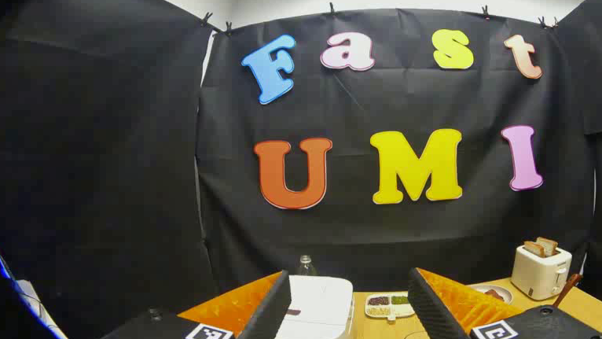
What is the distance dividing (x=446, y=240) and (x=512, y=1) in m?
1.440

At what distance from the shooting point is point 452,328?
65mm

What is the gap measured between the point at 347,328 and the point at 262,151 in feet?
2.425

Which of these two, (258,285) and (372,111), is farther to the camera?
(372,111)

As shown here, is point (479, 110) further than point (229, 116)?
No

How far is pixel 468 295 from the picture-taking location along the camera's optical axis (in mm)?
86

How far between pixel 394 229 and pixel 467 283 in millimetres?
405

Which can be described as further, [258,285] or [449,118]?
[449,118]

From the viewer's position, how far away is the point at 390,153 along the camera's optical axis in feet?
2.643

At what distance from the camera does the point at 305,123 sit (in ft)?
2.970

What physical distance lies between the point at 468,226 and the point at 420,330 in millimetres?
471

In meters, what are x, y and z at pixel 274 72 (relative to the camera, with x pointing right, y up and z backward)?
(-0.122, 0.437, -0.948)

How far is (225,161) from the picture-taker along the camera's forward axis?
3.164 feet

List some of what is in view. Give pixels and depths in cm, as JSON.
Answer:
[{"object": "small divided dish", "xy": [389, 304], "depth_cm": 60.2}, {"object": "white toaster", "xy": [541, 268], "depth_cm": 36.5}, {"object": "white rice cooker", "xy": [313, 333], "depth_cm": 31.2}, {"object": "bottle", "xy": [305, 263], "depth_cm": 59.0}]

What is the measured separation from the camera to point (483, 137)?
2.302 feet

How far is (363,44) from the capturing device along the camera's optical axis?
2.782 feet

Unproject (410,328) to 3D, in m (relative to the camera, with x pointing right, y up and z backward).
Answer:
(0.244, -0.459, -0.466)

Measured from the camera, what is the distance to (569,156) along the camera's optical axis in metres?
0.524
